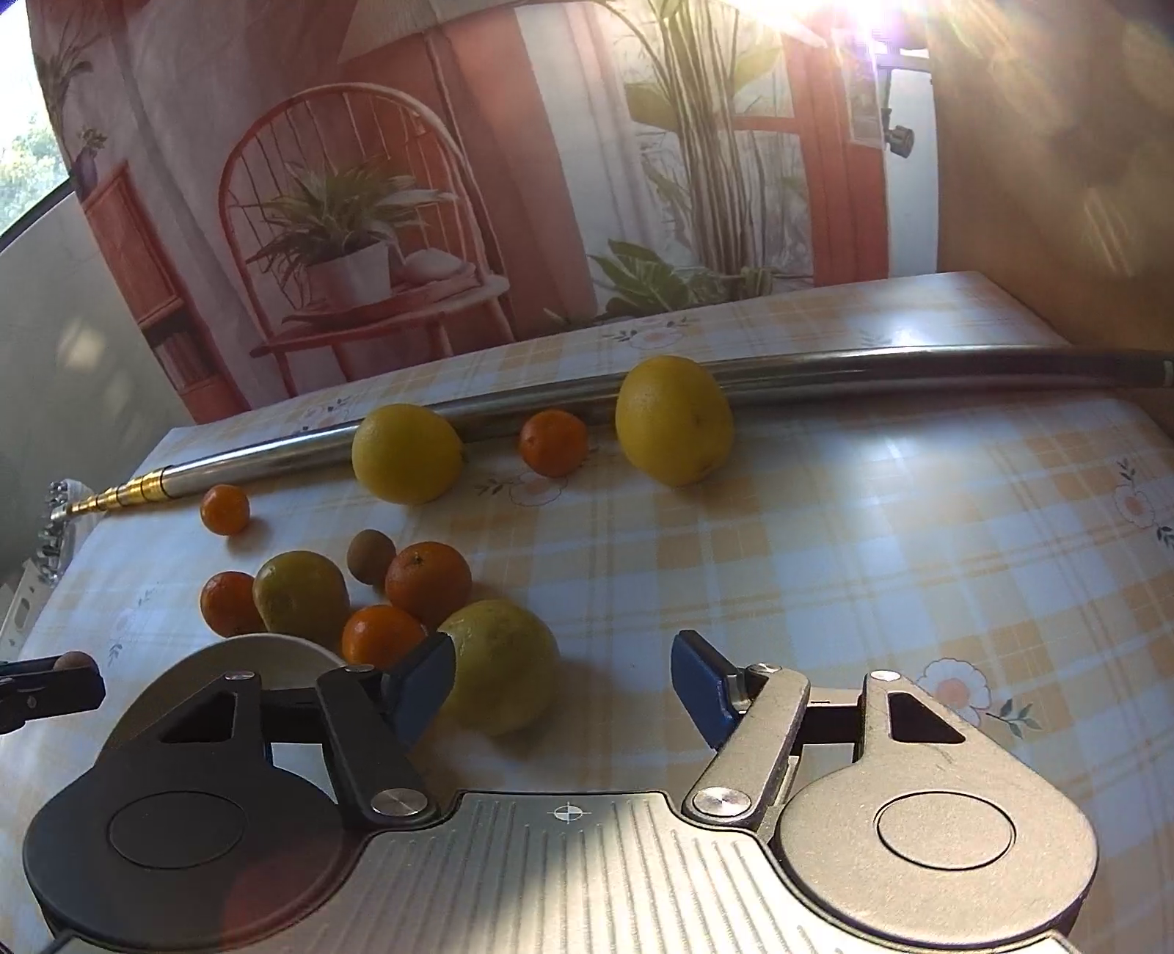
Q1. Someone named the side of the small orange near [552, 445] that the green fruit near [299, 591] is on and got it wrong. Which side did they name, right or left?
A1. right

Q2. Of the left or right border of the picture, which does the green fruit near [299, 591] sit nearer to?
A2. left

